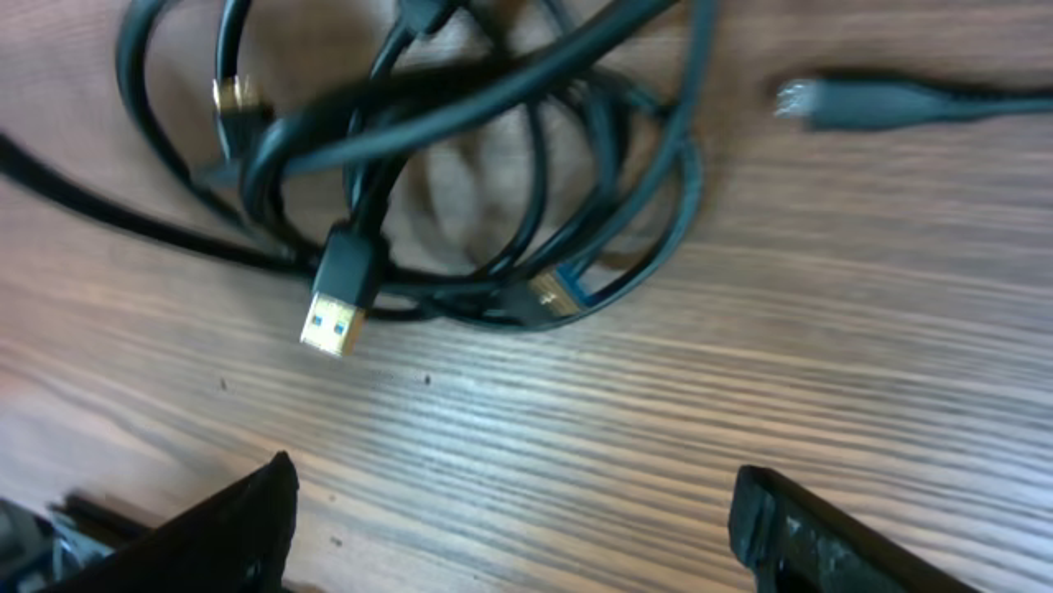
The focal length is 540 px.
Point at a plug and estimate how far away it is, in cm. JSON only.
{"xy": [349, 279], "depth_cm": 12.6}
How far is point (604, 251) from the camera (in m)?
0.183
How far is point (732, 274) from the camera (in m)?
0.168
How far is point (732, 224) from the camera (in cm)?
16.3
